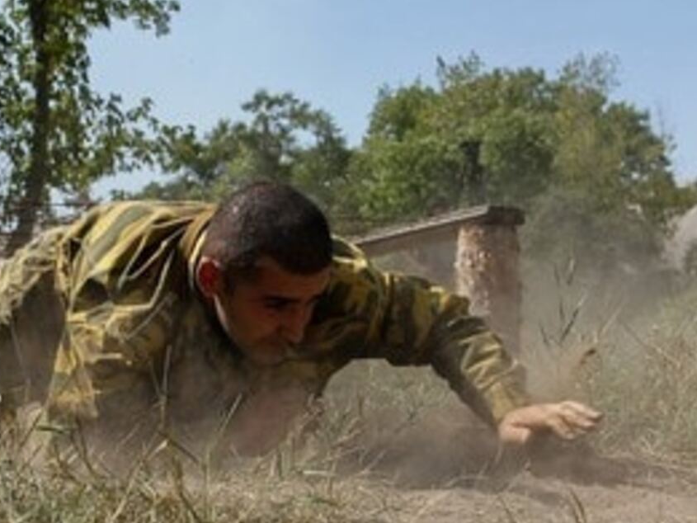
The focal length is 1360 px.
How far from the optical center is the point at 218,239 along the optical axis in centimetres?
333

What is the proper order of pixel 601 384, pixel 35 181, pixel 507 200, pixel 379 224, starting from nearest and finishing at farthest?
pixel 601 384 < pixel 379 224 < pixel 35 181 < pixel 507 200

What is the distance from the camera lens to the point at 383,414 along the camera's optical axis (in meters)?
4.11

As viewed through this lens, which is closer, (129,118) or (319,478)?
(319,478)

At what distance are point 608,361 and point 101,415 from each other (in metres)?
2.01

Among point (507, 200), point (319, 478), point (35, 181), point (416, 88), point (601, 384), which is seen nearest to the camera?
point (319, 478)

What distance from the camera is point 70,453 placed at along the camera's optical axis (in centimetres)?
277

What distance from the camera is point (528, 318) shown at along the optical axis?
7.59 m

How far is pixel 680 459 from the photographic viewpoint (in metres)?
3.51

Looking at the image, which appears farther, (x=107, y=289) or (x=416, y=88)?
(x=416, y=88)

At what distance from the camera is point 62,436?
2.93 m

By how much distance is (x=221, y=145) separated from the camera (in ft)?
166

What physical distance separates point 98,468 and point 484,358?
3.98 ft

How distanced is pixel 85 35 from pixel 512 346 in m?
14.3

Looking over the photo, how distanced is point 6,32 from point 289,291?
1574 centimetres

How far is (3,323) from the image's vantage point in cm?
368

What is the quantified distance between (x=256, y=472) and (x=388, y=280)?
1.24 m

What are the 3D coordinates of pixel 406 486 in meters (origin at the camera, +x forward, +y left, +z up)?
(2.99, -0.12, -0.49)

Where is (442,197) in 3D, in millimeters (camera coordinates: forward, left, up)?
(40732, -2722, 1868)

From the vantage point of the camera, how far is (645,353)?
447 centimetres

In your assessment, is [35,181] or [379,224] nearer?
[379,224]

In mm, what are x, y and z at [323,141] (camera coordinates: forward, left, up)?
(50408, 924, 4396)

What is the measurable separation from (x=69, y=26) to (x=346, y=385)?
1477 centimetres
